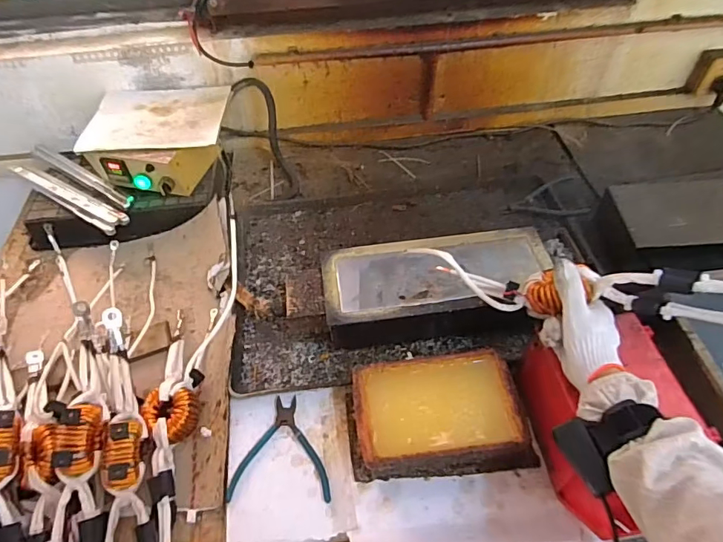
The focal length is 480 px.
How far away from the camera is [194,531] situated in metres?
0.60

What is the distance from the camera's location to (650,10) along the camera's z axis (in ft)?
3.23

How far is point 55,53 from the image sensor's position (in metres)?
0.93

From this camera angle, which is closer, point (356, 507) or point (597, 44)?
point (356, 507)

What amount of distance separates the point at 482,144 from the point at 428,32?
269 millimetres

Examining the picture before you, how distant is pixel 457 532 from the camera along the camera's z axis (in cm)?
53.2

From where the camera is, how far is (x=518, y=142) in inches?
42.62

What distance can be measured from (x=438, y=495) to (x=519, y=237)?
1.301 ft

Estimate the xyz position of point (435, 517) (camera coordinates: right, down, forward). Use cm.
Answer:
(8.8, 29.6, 57.0)

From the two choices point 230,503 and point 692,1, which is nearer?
point 230,503

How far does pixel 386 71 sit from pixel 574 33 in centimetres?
40.5

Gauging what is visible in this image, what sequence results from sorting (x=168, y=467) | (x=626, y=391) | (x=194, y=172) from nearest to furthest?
(x=626, y=391) < (x=168, y=467) < (x=194, y=172)

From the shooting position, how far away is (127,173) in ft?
2.94

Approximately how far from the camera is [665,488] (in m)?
0.37

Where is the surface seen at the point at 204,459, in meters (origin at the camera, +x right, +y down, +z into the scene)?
(-0.213, 0.256, 0.645)

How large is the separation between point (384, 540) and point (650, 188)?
0.69 meters

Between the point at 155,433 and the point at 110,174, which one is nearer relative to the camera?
the point at 155,433

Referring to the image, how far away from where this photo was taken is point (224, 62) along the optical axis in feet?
3.16

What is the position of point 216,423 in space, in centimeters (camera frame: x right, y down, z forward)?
(-20.2, 21.2, 66.3)

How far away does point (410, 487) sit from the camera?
596 mm

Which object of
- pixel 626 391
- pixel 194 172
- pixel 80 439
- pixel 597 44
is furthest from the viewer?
pixel 597 44

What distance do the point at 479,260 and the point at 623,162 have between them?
53.6 centimetres

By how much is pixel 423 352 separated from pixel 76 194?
0.72m
